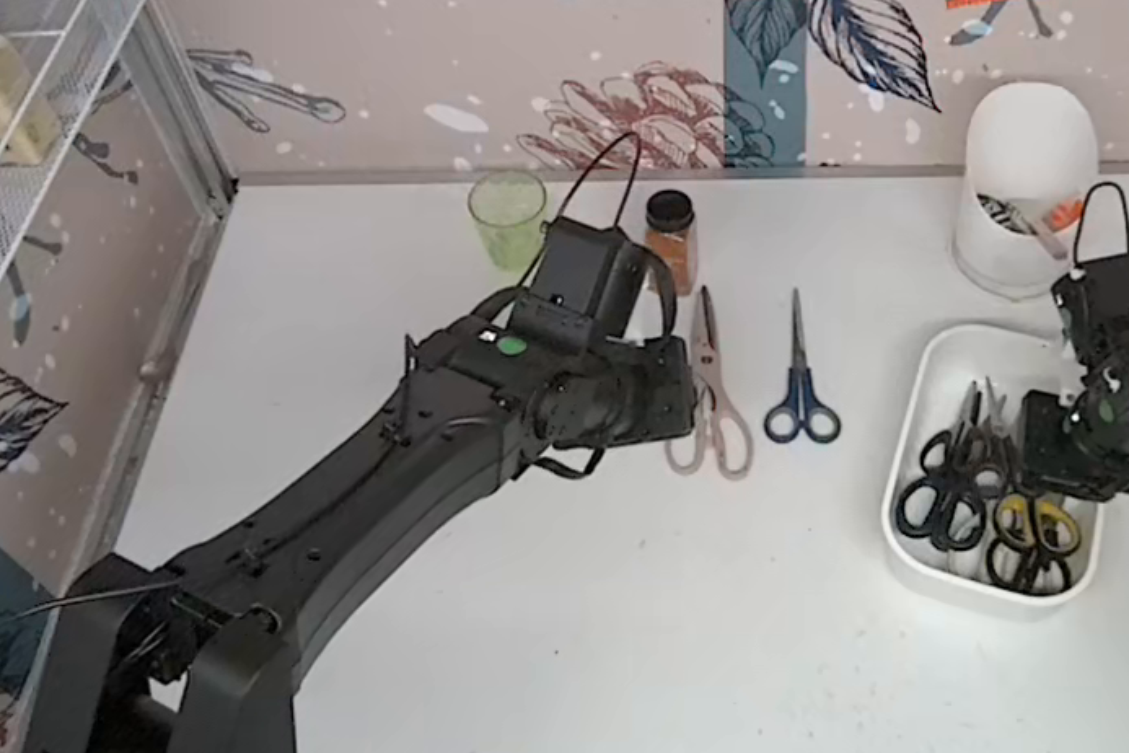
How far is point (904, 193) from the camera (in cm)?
124.2
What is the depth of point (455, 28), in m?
1.15
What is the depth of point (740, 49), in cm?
118.2
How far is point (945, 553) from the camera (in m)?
0.94
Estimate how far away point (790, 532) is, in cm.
97.9
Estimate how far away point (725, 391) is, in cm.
106.1
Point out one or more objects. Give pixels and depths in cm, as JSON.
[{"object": "blue handled scissors", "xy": [802, 413], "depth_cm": 103.7}, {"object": "white wire spice shelf", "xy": [4, 59], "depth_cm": 75.9}]
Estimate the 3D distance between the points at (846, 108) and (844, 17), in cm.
10.8
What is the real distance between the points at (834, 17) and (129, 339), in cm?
75.2
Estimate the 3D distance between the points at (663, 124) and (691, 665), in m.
0.57
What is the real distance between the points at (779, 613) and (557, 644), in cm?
17.5
